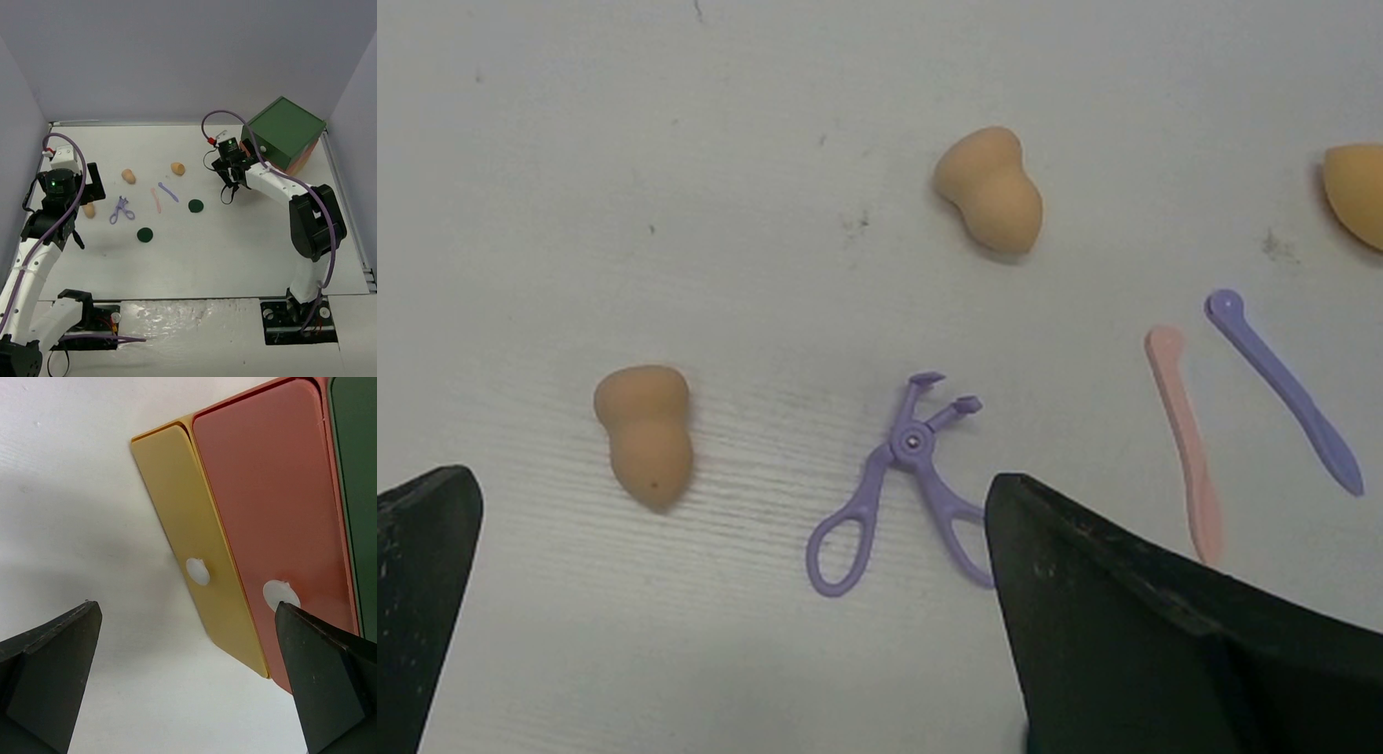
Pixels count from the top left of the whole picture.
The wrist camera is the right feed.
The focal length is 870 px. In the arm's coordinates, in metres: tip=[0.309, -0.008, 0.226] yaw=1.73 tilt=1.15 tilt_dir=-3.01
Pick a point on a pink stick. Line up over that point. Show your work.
Pink stick: pixel (1187, 443)
Spot straight below the gripper: (719, 572)
Error right in the image ≈ 0.200 m
Error up in the image ≈ 0.056 m
Image right, in the arm's axes = (cos(yaw), sin(yaw)) = (cos(1.73), sin(1.73)) = (-0.159, 0.987)
Image up, in the arm's axes = (-sin(yaw), cos(yaw)) = (-0.987, -0.159)
Move = error right * image right + error up * image up = 0.200 * (-0.159, 0.987) + 0.056 * (-0.987, -0.159) = (-0.087, 0.188) m
New position = tip + move = (0.309, -0.008) + (-0.087, 0.188) = (0.222, 0.180) m
Distance to move = sqrt((-0.087)^2 + 0.188^2) = 0.207 m
Lined up before moving (within 0.02 m)? 0.207 >= 0.02, so no
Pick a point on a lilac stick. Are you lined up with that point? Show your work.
Lilac stick: pixel (1282, 388)
Spot straight below the gripper: (719, 572)
Error right in the image ≈ 0.247 m
Error up in the image ≈ 0.081 m
Image right, in the arm's axes = (cos(yaw), sin(yaw)) = (cos(1.73), sin(1.73)) = (-0.159, 0.987)
Image up, in the arm's axes = (-sin(yaw), cos(yaw)) = (-0.987, -0.159)
Move = error right * image right + error up * image up = 0.247 * (-0.159, 0.987) + 0.081 * (-0.987, -0.159) = (-0.119, 0.231) m
New position = tip + move = (0.309, -0.008) + (-0.119, 0.231) = (0.190, 0.223) m
Distance to move = sqrt((-0.119)^2 + 0.231^2) = 0.260 m
Lined up (within 0.02 m)? 0.260 >= 0.02, so no
